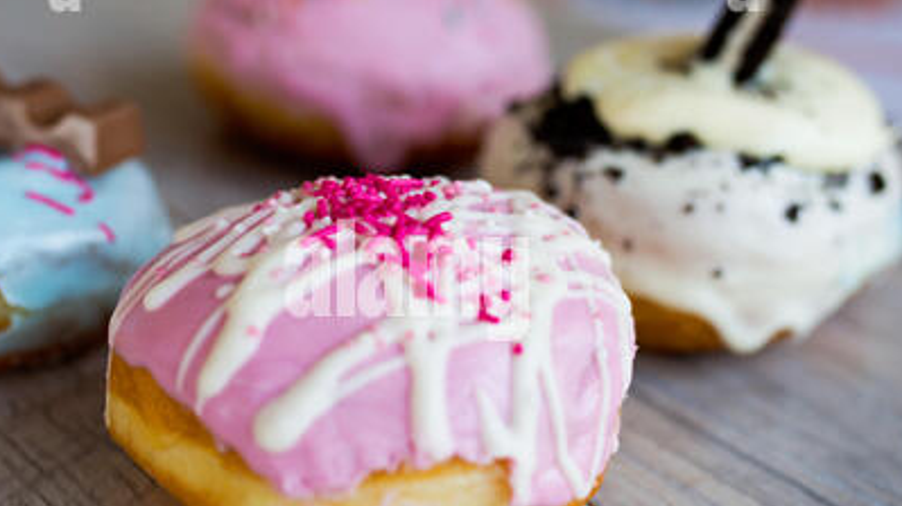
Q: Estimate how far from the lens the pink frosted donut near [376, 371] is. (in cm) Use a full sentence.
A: The range from the camera to the pink frosted donut near [376, 371] is 23.3 centimetres.
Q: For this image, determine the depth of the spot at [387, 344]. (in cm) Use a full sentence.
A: The spot at [387, 344] appears at a camera distance of 23.5 centimetres.
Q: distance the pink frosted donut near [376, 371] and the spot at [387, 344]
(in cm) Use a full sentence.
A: In the real scene, the pink frosted donut near [376, 371] and the spot at [387, 344] are separated by 0.5 centimetres, point to point.
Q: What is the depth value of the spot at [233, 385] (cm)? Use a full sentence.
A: From the look of it, the spot at [233, 385] is 23.5 centimetres from the camera.
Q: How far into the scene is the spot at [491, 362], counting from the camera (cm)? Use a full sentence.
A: The distance from the camera to the spot at [491, 362] comes out to 23.7 centimetres.
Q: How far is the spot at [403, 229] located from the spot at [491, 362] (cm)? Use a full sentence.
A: A straight line from the spot at [403, 229] to the spot at [491, 362] would be 3.3 centimetres long.
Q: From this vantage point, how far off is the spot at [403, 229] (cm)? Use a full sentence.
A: The spot at [403, 229] lies at roughly 25.5 centimetres from the camera.
